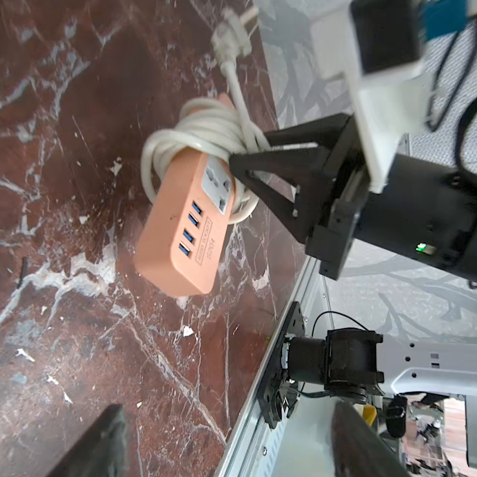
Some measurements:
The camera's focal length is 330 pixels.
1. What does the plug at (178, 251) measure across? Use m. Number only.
0.056
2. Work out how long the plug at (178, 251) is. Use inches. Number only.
3.8
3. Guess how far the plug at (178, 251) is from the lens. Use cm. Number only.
20.2
